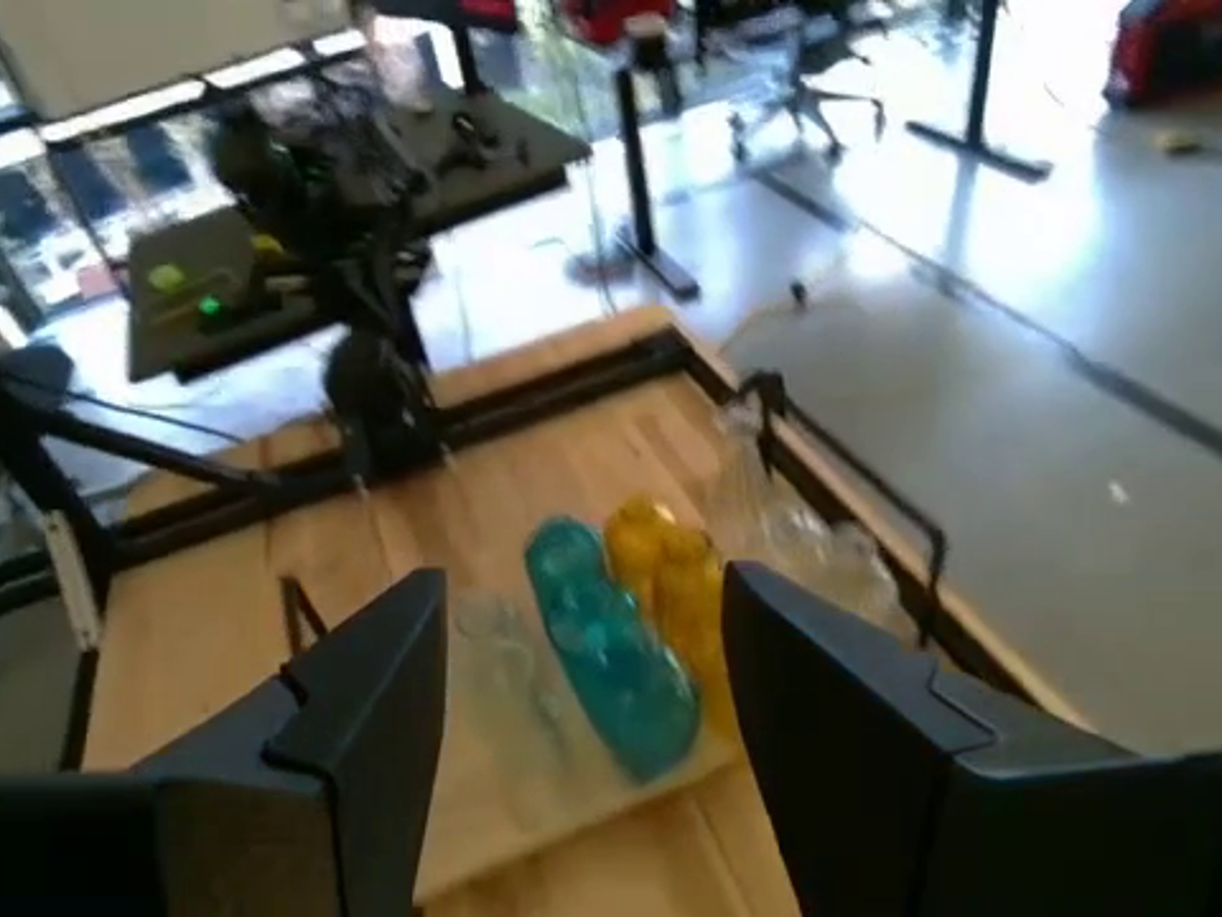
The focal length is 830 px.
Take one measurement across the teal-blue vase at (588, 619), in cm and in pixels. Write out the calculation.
True size ≈ 19.6 cm
Edges: (535, 535), (678, 761)
Size in pixels = sqrt((678 - 535)^2 + (761 - 535)^2) = 267 px
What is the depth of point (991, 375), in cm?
216.7
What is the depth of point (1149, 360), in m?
2.08
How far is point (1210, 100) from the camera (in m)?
3.05
